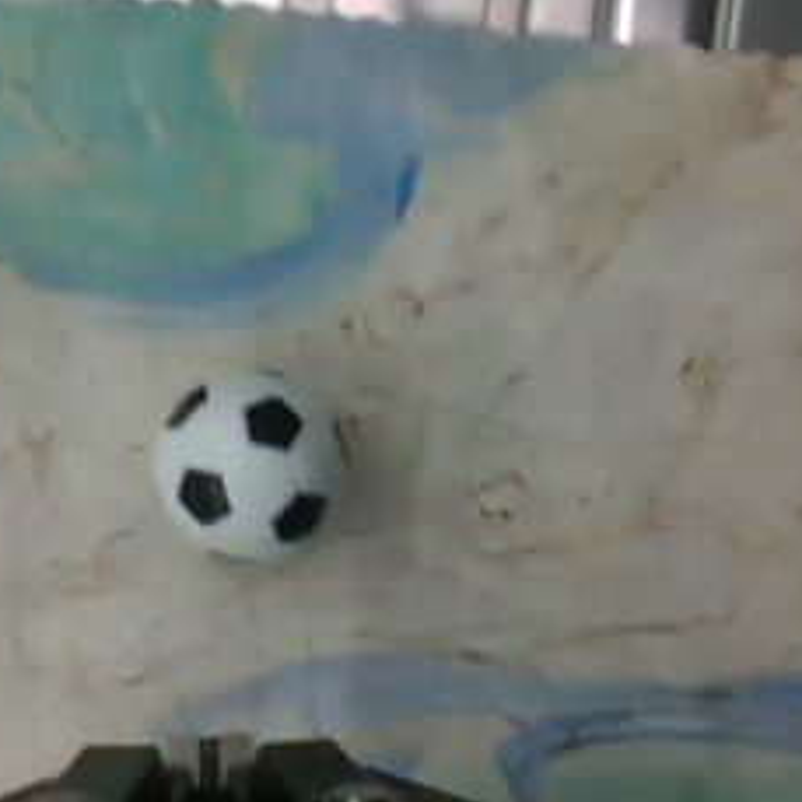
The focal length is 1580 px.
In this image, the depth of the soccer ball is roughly 27.0 cm.
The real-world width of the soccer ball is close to 3.2 cm.
